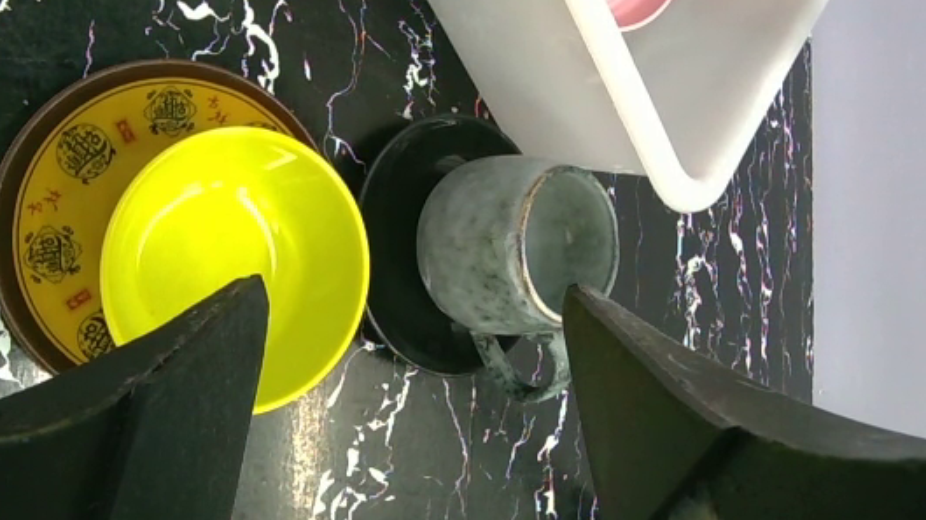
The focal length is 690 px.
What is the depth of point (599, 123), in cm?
34.9
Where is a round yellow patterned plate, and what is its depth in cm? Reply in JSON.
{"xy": [72, 160], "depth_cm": 27.4}
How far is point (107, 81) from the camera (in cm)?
27.5
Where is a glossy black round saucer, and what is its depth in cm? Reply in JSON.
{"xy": [431, 147], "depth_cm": 38.3}
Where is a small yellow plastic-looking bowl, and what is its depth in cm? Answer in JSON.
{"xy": [237, 203], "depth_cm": 30.5}
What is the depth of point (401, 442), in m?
0.382
